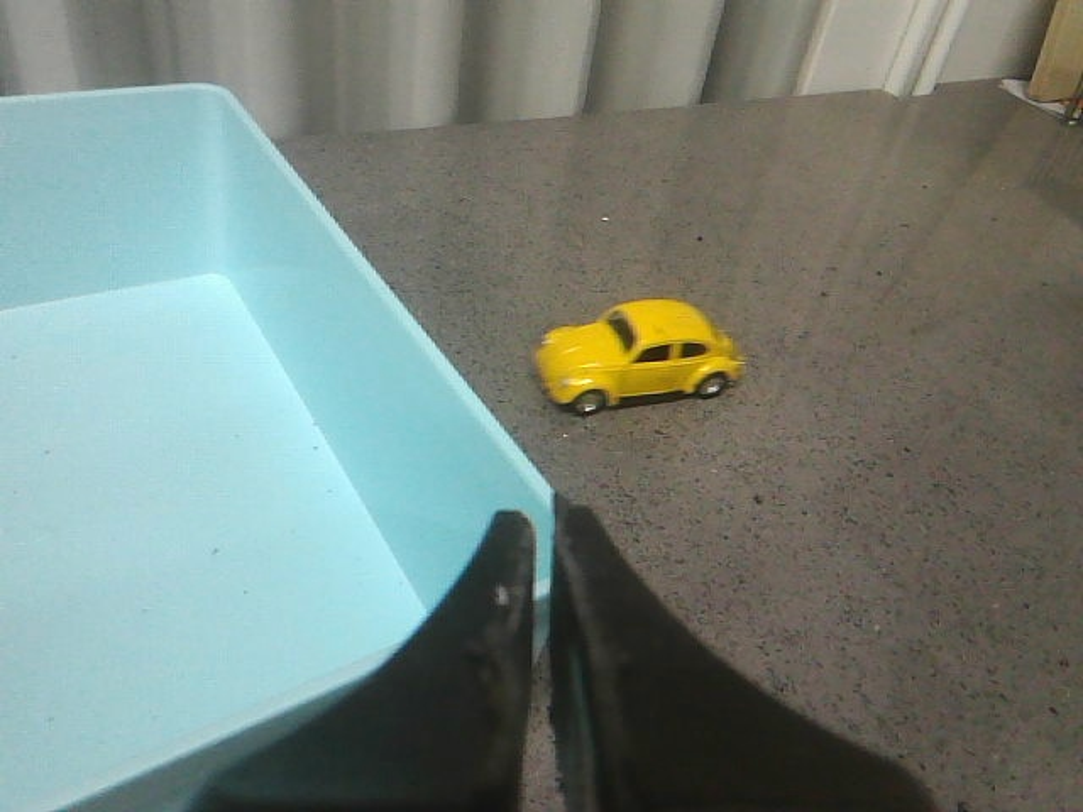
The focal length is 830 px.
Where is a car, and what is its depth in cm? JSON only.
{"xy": [648, 345], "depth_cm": 39.5}
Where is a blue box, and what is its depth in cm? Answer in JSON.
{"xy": [254, 474], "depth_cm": 33.3}
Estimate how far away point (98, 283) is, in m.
0.40
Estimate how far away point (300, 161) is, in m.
0.56
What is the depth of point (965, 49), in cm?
92.1
